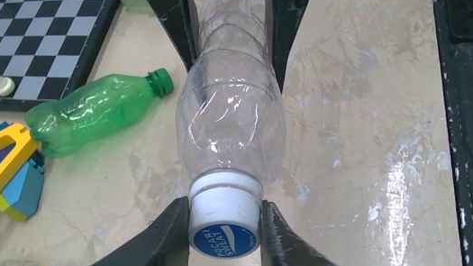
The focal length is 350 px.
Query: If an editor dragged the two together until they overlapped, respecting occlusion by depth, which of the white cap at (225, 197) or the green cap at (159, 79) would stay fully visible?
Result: The white cap.
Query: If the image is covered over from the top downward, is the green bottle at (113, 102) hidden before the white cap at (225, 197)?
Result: Yes.
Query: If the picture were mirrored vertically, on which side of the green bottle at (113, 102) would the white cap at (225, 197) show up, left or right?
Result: Right.
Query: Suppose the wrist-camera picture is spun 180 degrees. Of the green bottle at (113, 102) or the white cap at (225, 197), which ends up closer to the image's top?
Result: The white cap.
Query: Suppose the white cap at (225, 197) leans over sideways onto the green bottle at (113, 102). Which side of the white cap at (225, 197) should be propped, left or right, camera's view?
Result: Left.
